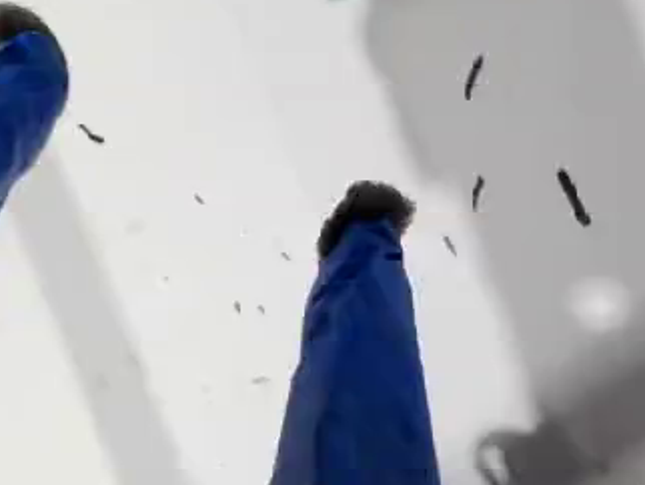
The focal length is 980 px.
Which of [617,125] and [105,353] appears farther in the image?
[105,353]

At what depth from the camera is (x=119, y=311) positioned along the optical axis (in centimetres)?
31.8

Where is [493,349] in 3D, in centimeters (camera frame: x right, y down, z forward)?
(4.6, 2.9, 26.2)

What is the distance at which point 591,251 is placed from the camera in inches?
9.51

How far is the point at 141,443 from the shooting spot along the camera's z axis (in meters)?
0.332

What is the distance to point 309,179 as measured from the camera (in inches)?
10.64

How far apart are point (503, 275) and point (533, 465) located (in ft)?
0.183

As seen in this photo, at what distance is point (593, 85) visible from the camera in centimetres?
22.9

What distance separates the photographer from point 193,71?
10.89 inches

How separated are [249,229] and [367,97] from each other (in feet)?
0.183

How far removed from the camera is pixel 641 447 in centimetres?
25.2

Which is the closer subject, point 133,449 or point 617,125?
point 617,125

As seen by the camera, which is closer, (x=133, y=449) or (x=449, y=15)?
(x=449, y=15)

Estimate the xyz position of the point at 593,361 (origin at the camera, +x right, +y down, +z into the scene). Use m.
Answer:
(0.069, 0.031, 0.251)

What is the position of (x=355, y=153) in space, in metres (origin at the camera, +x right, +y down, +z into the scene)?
(0.009, -0.024, 0.262)

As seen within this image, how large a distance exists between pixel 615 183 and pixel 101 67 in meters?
0.151

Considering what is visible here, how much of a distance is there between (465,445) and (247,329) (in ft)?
0.241

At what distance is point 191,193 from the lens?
0.290 metres

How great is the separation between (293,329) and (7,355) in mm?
120

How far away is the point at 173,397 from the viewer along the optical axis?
0.319 meters

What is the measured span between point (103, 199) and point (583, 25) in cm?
15.5
